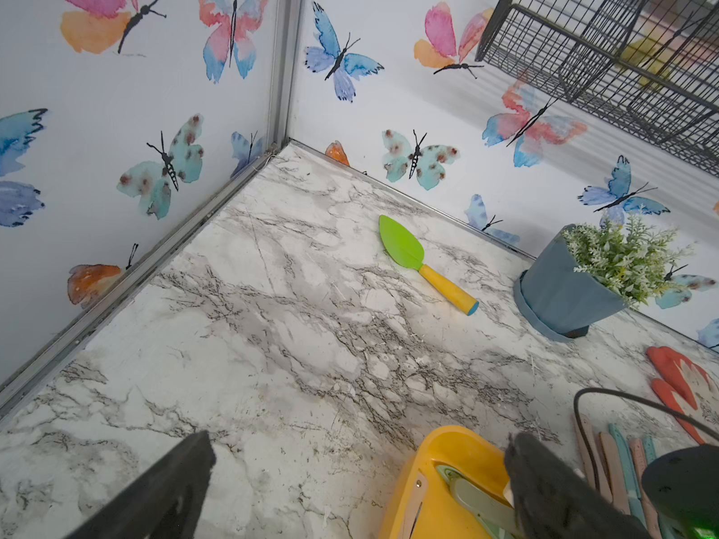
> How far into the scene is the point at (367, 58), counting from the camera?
Roughly 51.1 cm.
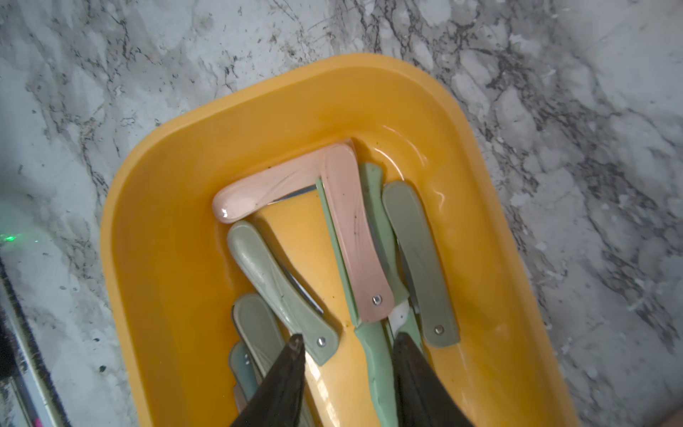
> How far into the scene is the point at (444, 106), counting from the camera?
Roughly 9.6 cm.
